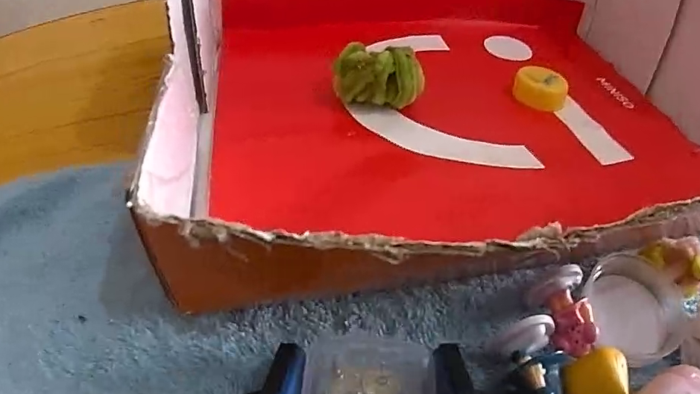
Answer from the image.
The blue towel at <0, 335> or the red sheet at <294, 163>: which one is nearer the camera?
the blue towel
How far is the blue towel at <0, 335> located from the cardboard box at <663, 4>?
37.3 cm
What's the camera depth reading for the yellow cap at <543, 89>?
21.3 cm
